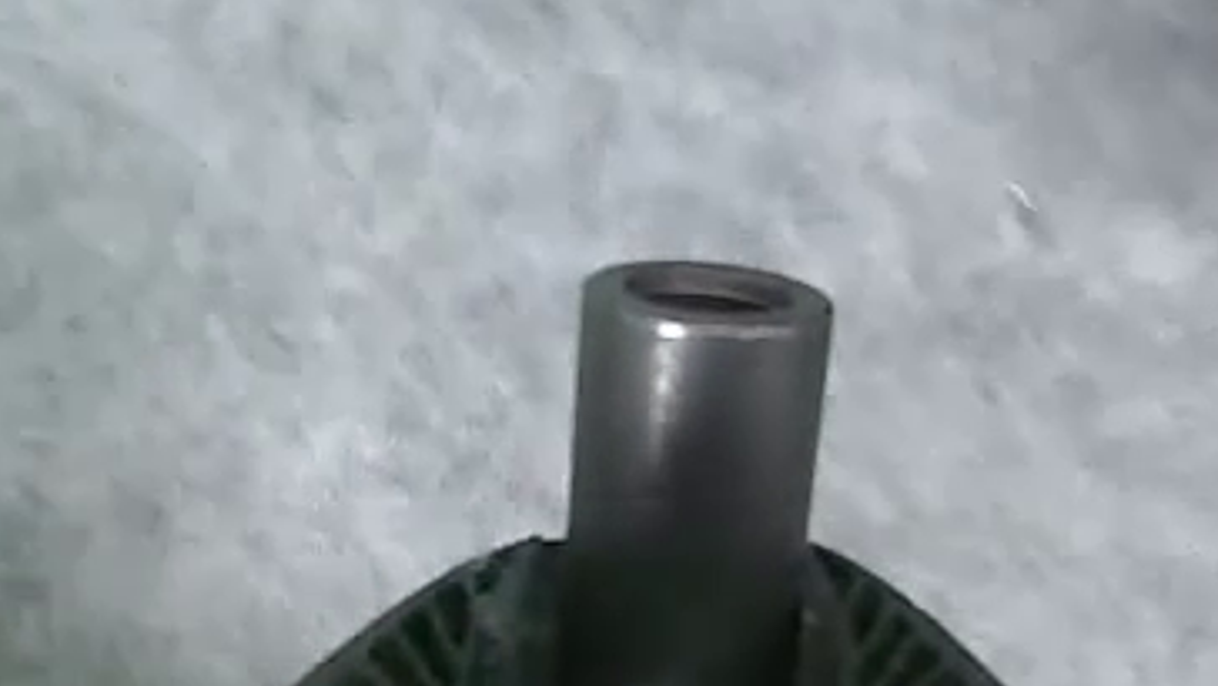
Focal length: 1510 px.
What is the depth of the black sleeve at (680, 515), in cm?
12.1
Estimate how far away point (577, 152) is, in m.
0.23
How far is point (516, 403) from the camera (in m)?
0.24
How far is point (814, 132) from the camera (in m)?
0.23
